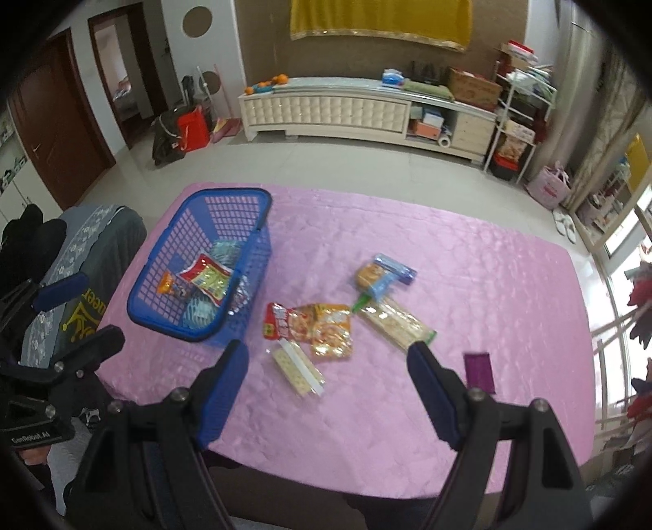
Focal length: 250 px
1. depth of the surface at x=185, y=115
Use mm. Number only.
1330
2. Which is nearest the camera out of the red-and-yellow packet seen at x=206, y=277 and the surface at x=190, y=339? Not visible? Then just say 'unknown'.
surface at x=190, y=339
